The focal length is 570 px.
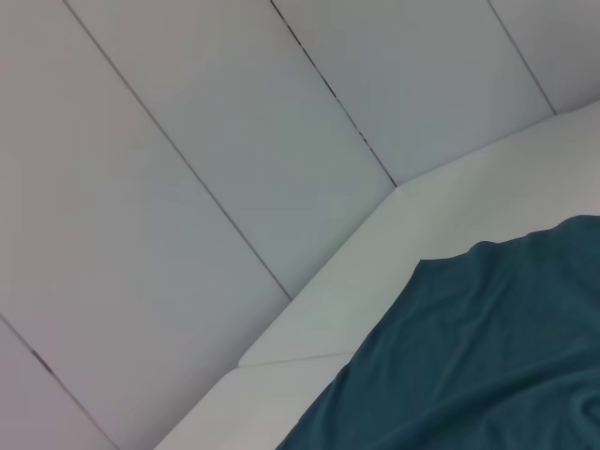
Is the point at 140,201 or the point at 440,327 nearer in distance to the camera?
the point at 440,327

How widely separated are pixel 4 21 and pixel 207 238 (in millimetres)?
482

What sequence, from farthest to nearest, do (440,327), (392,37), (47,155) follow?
(392,37), (47,155), (440,327)

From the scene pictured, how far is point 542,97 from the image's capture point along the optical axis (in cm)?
98.9

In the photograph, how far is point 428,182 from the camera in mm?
1152

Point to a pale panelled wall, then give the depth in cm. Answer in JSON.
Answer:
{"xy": [187, 140], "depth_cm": 106.0}

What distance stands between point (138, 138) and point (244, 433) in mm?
558

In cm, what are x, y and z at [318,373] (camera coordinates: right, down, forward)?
(1.6, 18.2, 71.5)

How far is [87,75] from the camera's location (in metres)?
0.97

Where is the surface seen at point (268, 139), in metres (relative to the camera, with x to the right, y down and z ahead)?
(-0.075, -0.181, 1.152)

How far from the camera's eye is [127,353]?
95.5cm

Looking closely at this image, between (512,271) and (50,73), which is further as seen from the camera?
(50,73)

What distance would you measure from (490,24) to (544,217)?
43.7 cm

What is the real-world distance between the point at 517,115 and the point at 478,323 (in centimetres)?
60.1

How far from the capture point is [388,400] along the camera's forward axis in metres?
0.55

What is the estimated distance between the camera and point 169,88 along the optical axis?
3.435 feet

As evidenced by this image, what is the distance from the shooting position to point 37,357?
2.908 feet

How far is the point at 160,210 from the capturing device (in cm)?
102.1
